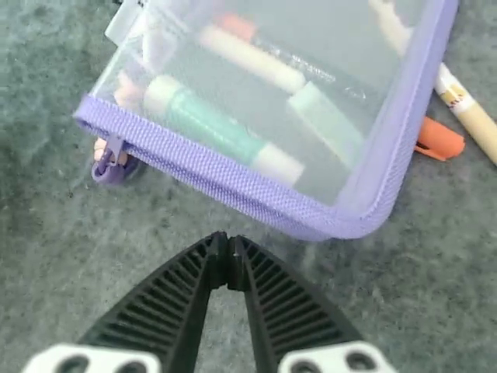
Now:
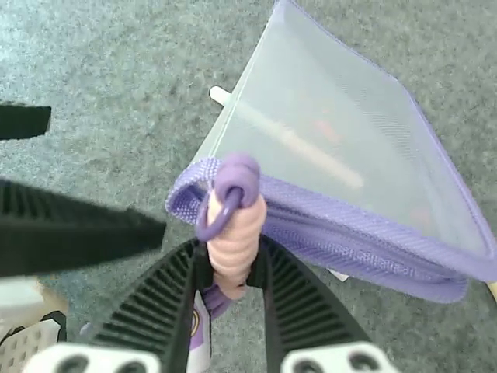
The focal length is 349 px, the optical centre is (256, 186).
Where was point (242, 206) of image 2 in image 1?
moved
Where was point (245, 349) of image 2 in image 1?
hidden
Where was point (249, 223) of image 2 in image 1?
moved
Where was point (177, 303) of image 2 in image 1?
on the gripper
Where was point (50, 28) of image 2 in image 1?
out of view
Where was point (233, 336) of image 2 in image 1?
hidden
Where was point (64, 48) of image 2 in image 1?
out of view
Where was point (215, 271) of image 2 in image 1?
moved
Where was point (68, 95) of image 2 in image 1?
out of view
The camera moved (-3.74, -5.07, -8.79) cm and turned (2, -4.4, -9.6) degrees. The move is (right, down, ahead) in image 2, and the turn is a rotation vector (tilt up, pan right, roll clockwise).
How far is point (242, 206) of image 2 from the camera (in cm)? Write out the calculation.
Match in image 1: it moved, so can't triangulate
Depth ≈ 9.4 cm
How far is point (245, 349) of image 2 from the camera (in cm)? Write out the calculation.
Match in image 1: hidden, so can't triangulate
Depth ≈ 24.2 cm
